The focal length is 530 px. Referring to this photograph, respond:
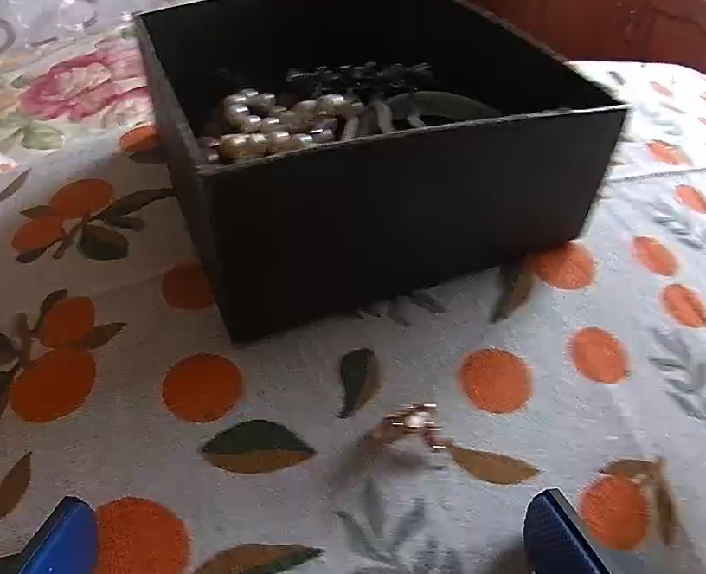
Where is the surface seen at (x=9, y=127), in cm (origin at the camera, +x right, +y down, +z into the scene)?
(-58.2, -29.5, 75.6)

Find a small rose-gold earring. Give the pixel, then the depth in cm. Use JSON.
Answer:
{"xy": [403, 423], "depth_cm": 12.6}

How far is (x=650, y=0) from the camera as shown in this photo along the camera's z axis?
3.595ft

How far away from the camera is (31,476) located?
0.364 ft

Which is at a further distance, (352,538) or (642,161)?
(642,161)

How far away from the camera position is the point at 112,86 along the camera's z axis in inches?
32.91

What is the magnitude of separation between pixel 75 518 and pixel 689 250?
0.742 feet

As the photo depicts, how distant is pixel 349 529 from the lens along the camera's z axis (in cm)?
11.0

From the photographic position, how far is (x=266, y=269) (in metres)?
0.12

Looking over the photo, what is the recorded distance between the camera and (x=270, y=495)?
0.11 m

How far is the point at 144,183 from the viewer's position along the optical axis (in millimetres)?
192

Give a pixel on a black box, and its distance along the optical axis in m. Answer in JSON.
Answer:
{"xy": [401, 210], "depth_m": 0.130}

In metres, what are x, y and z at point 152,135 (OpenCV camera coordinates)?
(-0.085, -0.068, 0.214)

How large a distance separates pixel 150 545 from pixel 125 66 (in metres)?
0.99

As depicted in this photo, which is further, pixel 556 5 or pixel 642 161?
pixel 556 5

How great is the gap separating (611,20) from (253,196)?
1548 mm

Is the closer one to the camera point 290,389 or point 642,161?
point 290,389

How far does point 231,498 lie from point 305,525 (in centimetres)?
1.9

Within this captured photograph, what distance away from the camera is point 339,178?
114 mm
